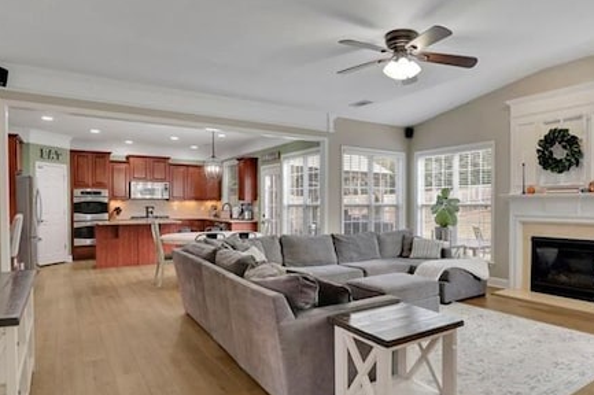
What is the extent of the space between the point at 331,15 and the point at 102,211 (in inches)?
322

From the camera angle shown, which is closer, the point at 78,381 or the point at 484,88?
the point at 78,381

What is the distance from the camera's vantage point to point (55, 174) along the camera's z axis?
9.16 metres

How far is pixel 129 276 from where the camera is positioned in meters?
7.49

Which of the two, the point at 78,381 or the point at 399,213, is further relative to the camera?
the point at 399,213

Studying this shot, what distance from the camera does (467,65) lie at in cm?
336

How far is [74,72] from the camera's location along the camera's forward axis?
4.79 m

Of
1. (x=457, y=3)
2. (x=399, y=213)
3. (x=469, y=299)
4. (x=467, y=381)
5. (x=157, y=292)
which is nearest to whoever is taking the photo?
(x=467, y=381)

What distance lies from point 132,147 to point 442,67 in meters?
8.09

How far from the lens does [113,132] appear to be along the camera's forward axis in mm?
8678

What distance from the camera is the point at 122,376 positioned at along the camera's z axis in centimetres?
316

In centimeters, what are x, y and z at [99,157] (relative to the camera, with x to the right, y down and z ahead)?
(-450, -91, 989)

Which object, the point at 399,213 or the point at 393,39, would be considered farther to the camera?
the point at 399,213

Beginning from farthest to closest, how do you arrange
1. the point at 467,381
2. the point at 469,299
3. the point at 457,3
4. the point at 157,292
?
1. the point at 157,292
2. the point at 469,299
3. the point at 457,3
4. the point at 467,381

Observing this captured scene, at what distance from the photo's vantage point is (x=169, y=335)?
4104 millimetres

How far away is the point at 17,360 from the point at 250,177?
24.8ft

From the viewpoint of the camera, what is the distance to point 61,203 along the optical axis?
30.3 ft

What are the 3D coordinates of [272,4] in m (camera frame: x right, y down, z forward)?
(-0.17, -1.51, 3.23)

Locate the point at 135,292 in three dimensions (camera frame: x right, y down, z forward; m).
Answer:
(-2.34, 1.43, 6.11)

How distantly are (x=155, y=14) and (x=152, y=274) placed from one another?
529 cm

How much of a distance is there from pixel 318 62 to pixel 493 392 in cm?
361

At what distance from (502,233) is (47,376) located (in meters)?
5.68

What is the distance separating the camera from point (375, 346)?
204 cm
